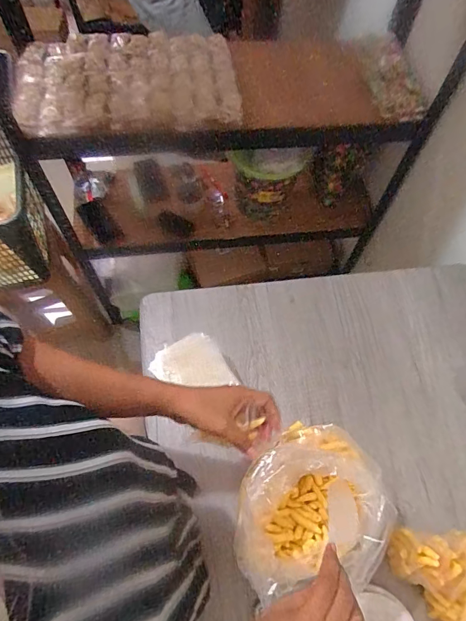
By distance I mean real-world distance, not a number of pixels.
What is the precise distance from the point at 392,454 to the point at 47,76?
1.043 metres

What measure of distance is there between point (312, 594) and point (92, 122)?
0.872 metres

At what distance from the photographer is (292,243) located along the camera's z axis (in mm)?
1290

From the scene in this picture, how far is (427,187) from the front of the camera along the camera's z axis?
0.993 metres

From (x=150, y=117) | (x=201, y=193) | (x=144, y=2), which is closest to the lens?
(x=150, y=117)

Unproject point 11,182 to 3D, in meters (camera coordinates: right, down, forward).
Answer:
(-0.694, -0.395, 1.276)

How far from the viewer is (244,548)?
0.454m

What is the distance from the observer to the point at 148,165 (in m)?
1.247

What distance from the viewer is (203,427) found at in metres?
0.460

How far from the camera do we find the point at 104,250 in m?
1.185

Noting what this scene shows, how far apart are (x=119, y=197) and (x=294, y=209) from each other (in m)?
0.538

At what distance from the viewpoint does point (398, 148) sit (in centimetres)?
97.4

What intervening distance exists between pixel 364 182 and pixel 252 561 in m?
0.965

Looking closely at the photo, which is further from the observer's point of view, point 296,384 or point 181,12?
point 181,12

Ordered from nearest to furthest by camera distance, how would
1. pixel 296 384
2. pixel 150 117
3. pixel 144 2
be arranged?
pixel 296 384 → pixel 150 117 → pixel 144 2

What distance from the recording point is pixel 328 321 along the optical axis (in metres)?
0.756

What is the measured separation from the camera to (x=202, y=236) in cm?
120.9

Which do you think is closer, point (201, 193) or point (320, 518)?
point (320, 518)

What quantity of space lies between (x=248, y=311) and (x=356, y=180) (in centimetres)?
57.0

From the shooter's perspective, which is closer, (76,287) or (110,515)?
(110,515)

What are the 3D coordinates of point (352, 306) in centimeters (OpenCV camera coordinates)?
(24.2, -0.3, 77.1)

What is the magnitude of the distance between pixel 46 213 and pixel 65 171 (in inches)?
4.68

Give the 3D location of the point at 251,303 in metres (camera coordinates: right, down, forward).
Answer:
(0.040, -0.008, 0.767)
